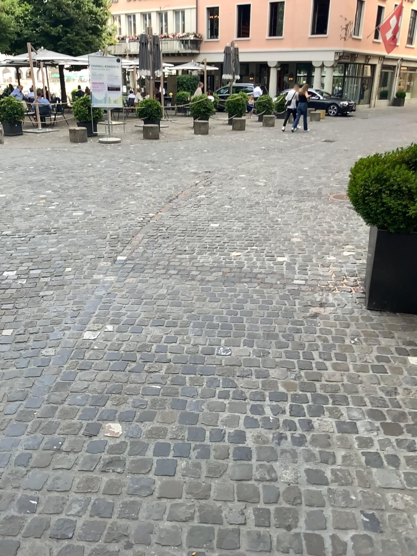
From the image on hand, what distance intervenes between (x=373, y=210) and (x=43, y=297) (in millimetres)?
2556

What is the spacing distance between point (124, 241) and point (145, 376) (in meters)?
2.60

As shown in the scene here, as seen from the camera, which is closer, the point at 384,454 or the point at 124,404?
the point at 384,454

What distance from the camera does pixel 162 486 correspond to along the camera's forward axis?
1.84m

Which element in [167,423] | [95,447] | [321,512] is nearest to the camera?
[321,512]

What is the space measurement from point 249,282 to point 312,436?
1.91 meters

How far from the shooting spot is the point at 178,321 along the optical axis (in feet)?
10.7

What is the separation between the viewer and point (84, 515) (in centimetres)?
172

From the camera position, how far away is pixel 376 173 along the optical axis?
3092 millimetres

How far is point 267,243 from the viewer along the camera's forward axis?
15.9ft

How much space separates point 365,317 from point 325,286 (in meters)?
0.58

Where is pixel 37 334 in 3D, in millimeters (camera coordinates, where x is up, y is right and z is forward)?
(-417, -1138, 3074)

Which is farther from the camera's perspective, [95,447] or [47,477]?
[95,447]

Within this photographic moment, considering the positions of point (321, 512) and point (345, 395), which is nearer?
point (321, 512)

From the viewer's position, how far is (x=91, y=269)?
423cm

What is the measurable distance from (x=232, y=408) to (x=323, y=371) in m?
0.63

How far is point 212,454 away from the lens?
2.02 meters

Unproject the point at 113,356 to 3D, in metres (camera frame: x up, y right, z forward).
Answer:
(-0.51, -0.58, 2.81)

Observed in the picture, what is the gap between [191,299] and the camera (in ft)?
11.8

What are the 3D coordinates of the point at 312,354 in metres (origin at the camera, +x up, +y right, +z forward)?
(-0.50, 0.64, 2.82)

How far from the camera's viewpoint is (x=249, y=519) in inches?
67.1

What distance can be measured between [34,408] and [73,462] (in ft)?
1.57

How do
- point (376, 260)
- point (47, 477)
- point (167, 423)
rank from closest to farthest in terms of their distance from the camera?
point (47, 477) < point (167, 423) < point (376, 260)
